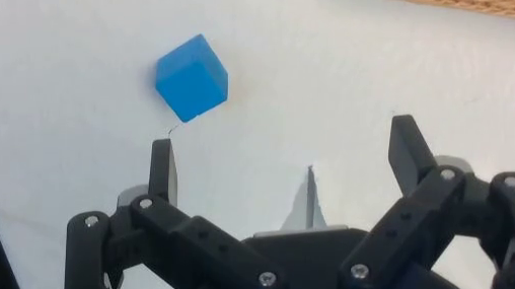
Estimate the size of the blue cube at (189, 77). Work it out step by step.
Actual size ≈ 6.9 cm
Opposite edges: (172, 50), (210, 110)
Apparent size = √((210 − 172)² + (110 − 50)²) = 71 px
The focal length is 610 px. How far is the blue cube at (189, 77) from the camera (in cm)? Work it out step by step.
Distance = focal length × actual size / apparent size = 610 × 6.9 / 71 = 59.3 cm
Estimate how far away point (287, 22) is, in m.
0.567
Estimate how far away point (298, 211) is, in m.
0.716
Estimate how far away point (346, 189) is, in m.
0.692
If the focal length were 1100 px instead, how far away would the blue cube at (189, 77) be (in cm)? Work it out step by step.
Distance = focal length × actual size / apparent size = 1100 × 6.9 / 71 = 106.9 cm
